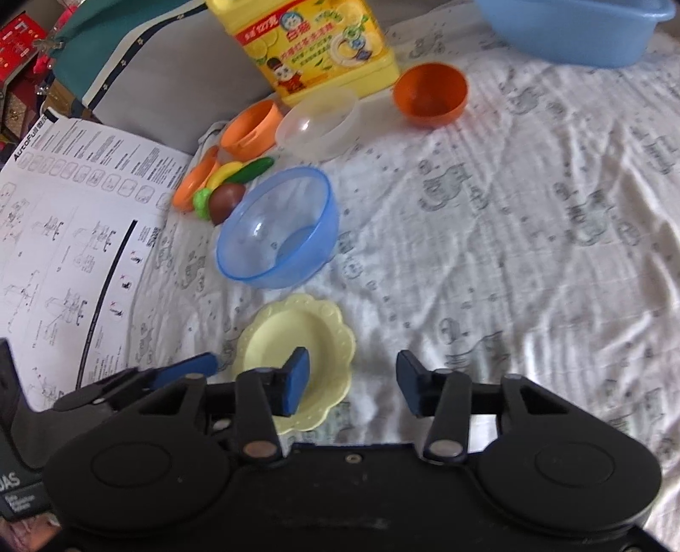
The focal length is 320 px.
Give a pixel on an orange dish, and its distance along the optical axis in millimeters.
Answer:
(194, 181), 432 millimeters

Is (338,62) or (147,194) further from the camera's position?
(147,194)

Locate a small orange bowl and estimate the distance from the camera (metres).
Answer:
(429, 93), 0.247 metres

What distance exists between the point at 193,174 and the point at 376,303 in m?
0.395

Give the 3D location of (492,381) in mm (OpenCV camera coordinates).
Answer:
(74, 53, 149)

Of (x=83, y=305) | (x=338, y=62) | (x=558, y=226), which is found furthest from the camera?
(x=83, y=305)

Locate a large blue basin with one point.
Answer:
(573, 25)

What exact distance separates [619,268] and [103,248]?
2.139 ft

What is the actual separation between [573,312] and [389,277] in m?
0.120

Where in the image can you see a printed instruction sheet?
[72, 237]

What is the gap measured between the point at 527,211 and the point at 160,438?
218mm

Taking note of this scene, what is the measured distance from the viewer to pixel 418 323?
0.186 metres

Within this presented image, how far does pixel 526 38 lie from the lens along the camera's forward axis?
0.698 feet

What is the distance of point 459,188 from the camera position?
0.215 meters

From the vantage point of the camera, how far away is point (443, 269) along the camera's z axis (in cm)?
19.4

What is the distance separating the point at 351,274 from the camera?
223 mm

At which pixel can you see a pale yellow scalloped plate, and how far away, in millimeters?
(293, 335), 220 millimeters

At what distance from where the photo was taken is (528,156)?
0.198 meters

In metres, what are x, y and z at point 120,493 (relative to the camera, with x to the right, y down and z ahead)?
(-0.040, 0.037, 0.034)

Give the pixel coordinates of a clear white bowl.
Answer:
(319,121)

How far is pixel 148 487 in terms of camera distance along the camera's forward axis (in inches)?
1.50

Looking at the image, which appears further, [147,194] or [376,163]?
[147,194]

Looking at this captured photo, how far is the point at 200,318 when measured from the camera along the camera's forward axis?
0.289 meters
